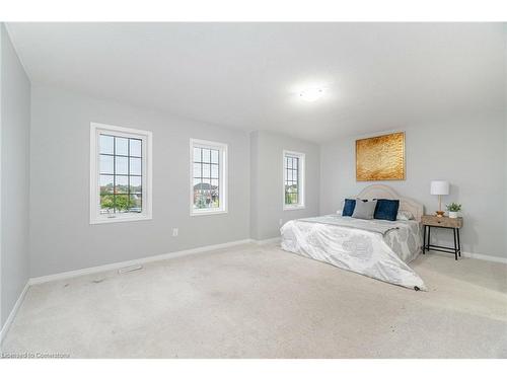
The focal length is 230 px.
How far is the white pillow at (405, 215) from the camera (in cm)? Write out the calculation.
Opposite edges: (396, 216), (413, 217)
Actual size ≈ 31.6 cm
Apparent size = √((413 − 396)² + (217 − 216)²) = 17 px
Depth = focal length × actual size / apparent size = 230 × 31.6 / 17 = 427.5 cm
